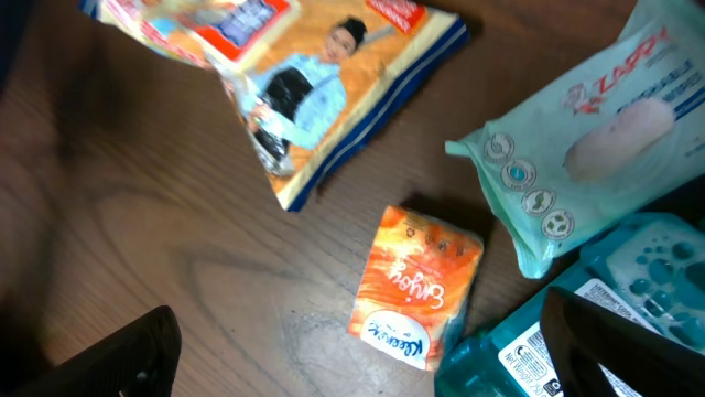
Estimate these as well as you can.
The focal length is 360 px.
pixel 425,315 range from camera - 176 mm
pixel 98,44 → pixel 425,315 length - 333 mm
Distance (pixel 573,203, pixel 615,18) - 100 mm
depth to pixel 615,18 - 176 mm
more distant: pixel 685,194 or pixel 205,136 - Pixel 205,136
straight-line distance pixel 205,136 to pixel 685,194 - 279 mm
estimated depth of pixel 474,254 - 170 mm
